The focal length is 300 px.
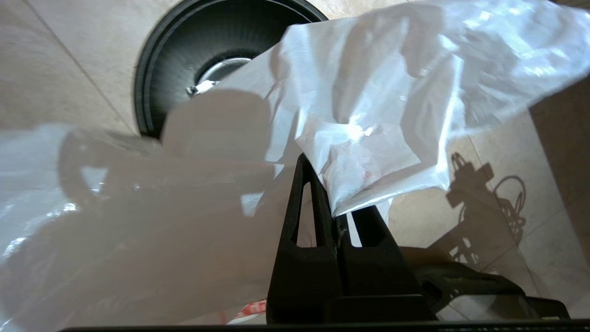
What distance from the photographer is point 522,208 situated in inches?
30.88

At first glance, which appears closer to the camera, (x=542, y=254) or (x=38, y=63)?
(x=38, y=63)

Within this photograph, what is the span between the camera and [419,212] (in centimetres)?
71.5

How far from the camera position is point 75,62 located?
51.2 cm

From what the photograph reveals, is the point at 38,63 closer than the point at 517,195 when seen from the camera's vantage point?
Yes

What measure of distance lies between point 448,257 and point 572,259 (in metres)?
0.41

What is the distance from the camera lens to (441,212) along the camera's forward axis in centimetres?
72.9

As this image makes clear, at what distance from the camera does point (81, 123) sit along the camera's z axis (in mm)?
527

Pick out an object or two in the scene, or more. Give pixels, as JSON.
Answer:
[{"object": "bin", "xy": [184, 56]}]

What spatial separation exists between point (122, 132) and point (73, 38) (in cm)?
17.1

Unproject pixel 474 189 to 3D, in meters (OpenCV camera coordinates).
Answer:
(0.455, 0.047, 0.743)

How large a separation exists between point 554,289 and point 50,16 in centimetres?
132.4

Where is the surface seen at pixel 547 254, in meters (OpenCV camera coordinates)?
(0.706, 0.230, 0.818)

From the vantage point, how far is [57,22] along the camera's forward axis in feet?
1.64

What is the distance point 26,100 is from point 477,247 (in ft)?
3.34

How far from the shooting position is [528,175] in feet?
2.55

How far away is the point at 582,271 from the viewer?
0.85 meters
